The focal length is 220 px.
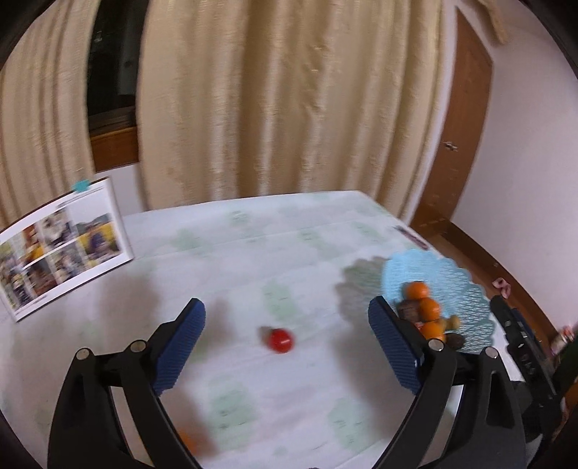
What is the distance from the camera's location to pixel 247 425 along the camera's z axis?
15.5 centimetres

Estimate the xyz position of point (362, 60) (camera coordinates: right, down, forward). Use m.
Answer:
(0.266, -0.624, 0.561)

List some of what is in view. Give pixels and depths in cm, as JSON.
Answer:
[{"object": "red fruit", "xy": [280, 340], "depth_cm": 22.1}, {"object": "bench", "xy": [224, 260], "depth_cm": 33.7}]

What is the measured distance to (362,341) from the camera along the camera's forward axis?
24.8 cm

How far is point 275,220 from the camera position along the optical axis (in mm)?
443

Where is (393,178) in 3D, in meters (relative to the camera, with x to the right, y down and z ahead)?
(0.480, -0.266, 0.894)

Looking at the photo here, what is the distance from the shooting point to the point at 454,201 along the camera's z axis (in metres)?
1.785

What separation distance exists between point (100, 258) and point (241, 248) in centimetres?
24.2

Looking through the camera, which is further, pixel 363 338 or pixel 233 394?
pixel 363 338

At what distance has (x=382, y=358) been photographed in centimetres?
22.8

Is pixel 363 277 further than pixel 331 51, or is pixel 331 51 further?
pixel 331 51

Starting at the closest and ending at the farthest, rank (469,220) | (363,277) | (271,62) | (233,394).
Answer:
1. (233,394)
2. (363,277)
3. (271,62)
4. (469,220)

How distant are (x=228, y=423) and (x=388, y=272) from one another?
0.919 feet

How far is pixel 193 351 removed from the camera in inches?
8.33

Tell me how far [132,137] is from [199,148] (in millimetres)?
224

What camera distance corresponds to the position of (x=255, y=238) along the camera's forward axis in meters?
0.390

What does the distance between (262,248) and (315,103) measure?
466mm

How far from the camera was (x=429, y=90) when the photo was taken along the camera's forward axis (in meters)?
0.664
